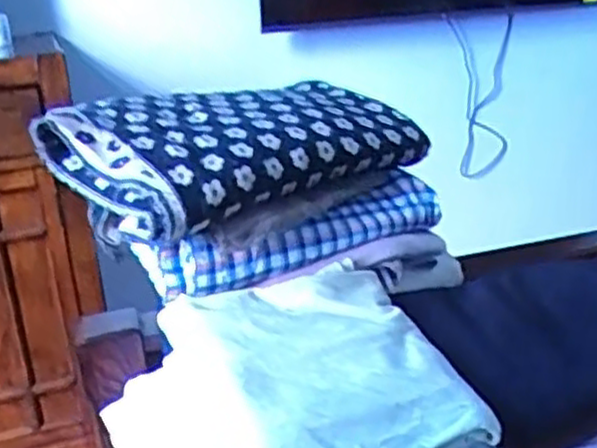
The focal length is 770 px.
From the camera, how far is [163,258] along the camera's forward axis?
65.3cm

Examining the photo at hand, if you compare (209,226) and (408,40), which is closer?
(209,226)

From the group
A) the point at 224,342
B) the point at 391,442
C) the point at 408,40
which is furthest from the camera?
the point at 408,40

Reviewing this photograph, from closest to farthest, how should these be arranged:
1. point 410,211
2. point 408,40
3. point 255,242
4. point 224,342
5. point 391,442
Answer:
point 391,442
point 224,342
point 255,242
point 410,211
point 408,40

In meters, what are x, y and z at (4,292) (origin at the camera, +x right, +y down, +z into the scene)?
(-0.533, 0.124, 1.396)

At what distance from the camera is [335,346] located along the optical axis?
607 mm

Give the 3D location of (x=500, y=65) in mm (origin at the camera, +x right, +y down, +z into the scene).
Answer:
(495, -388, 1866)

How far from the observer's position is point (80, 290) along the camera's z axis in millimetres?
1419

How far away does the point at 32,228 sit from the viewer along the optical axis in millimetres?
1389

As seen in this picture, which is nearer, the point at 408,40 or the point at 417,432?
the point at 417,432

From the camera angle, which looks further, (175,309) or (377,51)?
(377,51)

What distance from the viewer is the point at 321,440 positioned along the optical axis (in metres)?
0.523

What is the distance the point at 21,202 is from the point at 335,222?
852 millimetres

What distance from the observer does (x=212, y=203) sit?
1.981 feet

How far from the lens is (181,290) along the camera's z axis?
2.156 feet

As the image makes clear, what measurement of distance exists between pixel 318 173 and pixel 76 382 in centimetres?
95.1

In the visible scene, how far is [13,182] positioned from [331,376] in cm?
97.2

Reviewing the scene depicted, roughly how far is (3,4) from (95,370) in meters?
1.183

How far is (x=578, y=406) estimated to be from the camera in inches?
24.71

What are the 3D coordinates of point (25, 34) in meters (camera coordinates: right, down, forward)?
(-0.613, -0.426, 1.730)

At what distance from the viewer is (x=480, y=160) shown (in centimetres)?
224.1

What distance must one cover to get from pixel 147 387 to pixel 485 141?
1781mm

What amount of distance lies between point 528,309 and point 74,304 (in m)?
0.958
